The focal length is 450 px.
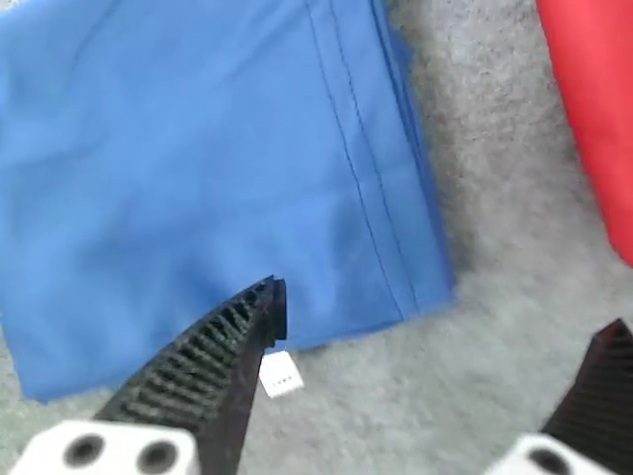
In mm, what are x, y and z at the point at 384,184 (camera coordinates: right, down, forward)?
(24, -16, 148)

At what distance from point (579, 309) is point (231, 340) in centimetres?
11.8

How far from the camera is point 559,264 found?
15.0 cm

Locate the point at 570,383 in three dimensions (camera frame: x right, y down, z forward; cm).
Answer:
(8.9, 5.2, 15.5)

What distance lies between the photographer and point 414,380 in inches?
6.59

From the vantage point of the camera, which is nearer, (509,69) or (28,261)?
(509,69)

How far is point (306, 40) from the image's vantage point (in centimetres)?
15.0

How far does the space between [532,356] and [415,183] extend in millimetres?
74

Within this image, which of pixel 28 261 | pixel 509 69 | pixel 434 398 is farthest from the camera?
pixel 28 261

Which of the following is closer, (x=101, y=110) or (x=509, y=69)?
(x=509, y=69)

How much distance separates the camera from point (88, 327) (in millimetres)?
188

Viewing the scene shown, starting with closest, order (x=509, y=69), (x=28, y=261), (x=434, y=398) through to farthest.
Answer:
(x=509, y=69)
(x=434, y=398)
(x=28, y=261)

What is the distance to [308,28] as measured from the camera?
149 mm

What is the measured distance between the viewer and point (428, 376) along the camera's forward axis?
0.545 ft

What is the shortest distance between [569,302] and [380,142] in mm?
83

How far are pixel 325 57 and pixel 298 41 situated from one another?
1.2 cm

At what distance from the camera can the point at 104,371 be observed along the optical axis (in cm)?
18.9

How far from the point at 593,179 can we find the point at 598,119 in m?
0.018

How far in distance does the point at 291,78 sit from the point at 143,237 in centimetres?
8.5

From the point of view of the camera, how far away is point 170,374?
0.092 m

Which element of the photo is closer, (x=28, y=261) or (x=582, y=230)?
(x=582, y=230)

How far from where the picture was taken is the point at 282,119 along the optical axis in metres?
0.158

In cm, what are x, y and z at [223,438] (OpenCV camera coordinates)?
(-1.7, 3.9, 8.6)
